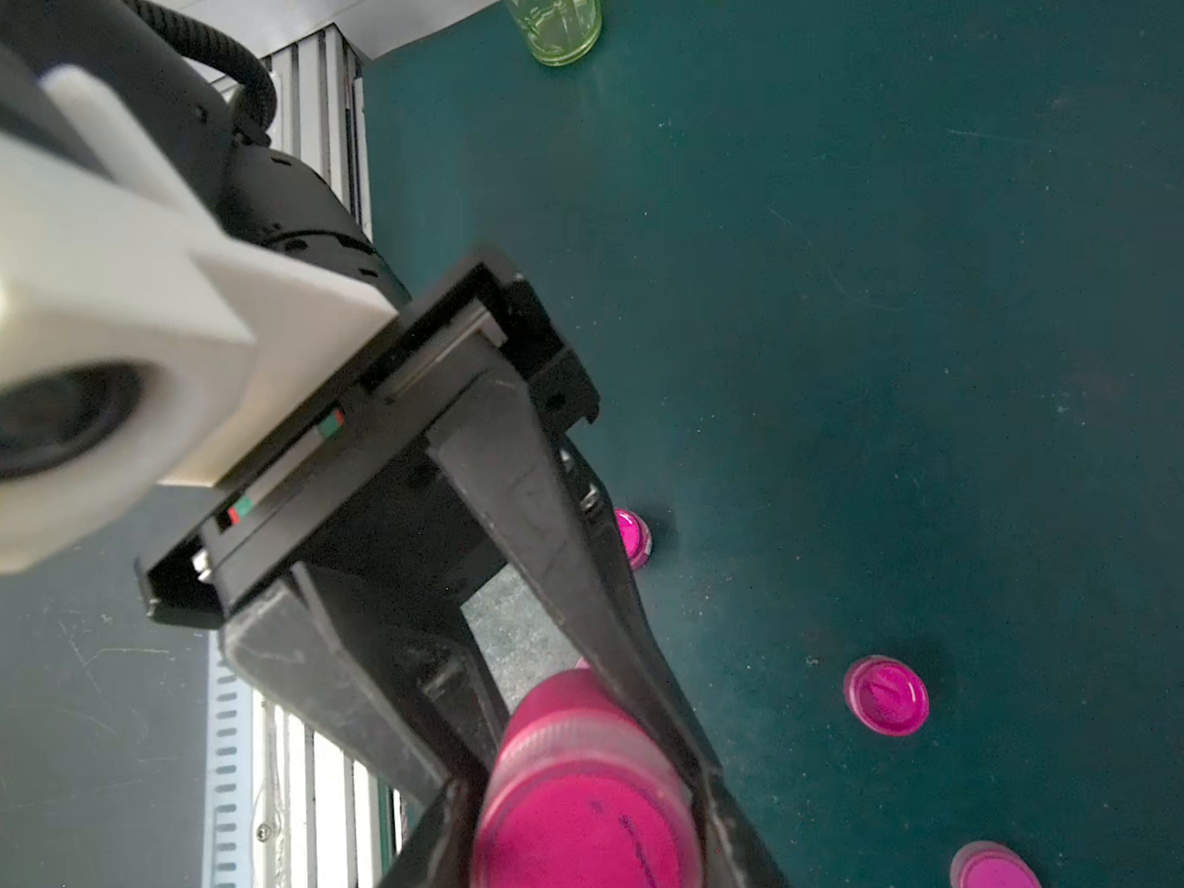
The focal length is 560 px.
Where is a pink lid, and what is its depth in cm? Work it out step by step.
Pixel: (888, 697)
Opposite edges: (862, 720), (911, 671)
Apparent size = sqrt((911 - 862)**2 + (720 - 671)**2) = 69 px
Actual size ~ 3.2 cm
Distance = focal length * actual size / apparent size = 560 * 3.2 / 69 = 26.0 cm
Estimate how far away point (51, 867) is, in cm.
41.2
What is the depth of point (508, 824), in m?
0.079
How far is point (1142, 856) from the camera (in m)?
0.251
